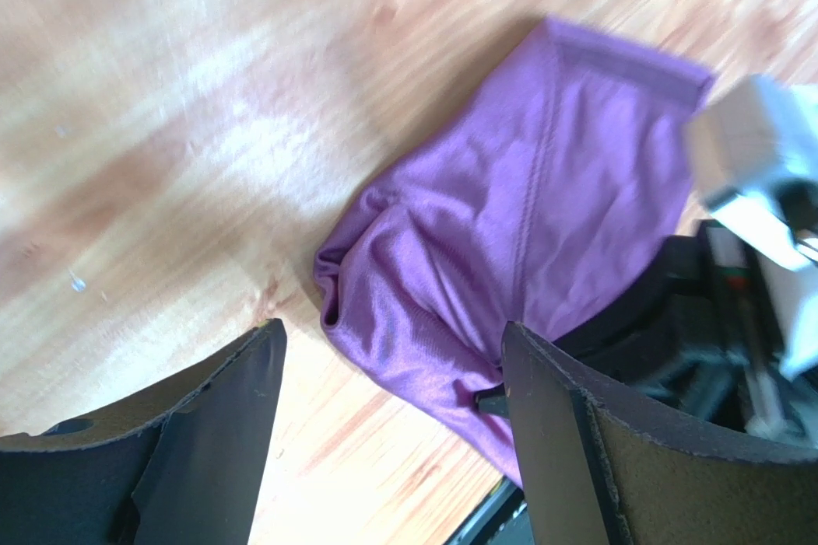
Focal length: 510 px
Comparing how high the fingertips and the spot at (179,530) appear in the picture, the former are higher.
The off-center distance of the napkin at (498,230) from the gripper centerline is 0.048 meters to the right.
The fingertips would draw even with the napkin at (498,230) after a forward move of 0.084 meters.
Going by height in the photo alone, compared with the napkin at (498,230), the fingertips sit lower.
